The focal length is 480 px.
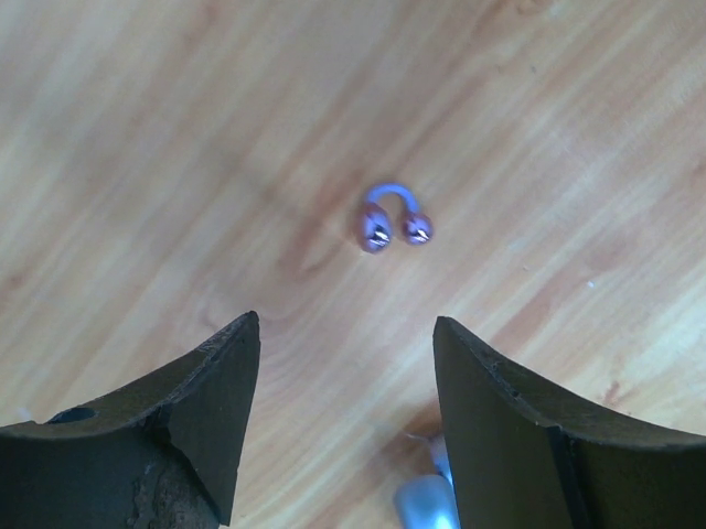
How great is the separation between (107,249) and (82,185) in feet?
0.084

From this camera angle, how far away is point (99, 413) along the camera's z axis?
7.3cm

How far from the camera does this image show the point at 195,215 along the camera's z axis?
0.184 m

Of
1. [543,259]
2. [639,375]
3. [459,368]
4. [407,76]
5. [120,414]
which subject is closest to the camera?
[120,414]

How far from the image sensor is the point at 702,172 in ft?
0.631

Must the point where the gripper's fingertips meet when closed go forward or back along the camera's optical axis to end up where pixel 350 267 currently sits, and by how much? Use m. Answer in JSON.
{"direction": "forward", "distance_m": 0.046}

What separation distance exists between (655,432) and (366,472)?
0.599 feet

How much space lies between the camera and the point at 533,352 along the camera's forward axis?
0.214 metres

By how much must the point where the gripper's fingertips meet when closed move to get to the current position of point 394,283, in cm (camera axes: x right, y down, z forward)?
(1.9, -1.1, 4.9)

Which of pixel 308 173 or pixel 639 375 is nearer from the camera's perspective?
pixel 308 173

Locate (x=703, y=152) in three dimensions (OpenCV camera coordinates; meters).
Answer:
(0.140, -0.045, 0.190)

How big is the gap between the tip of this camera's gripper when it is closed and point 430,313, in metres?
0.065

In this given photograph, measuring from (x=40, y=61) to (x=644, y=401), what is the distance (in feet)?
0.951

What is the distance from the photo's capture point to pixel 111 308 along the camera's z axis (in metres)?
0.193

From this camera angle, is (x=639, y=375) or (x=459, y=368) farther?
(x=639, y=375)

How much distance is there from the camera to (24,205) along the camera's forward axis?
178 millimetres

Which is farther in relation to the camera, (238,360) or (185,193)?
(185,193)

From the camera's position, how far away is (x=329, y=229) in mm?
189

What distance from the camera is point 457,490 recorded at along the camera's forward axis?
120mm

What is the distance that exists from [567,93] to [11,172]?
20.9 cm

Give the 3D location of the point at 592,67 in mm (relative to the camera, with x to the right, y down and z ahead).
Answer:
(89, -73, 176)

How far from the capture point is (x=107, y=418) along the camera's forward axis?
7.0 cm

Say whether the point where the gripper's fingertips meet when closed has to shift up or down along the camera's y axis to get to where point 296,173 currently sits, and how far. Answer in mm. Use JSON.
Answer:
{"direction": "up", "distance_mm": 53}

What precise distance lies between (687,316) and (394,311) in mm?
134

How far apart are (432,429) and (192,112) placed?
17.1 centimetres

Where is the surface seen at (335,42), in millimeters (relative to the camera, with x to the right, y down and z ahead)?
(-6, -78, 168)

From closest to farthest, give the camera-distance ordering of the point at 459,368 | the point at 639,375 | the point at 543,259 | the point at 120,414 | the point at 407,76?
the point at 120,414, the point at 459,368, the point at 407,76, the point at 543,259, the point at 639,375
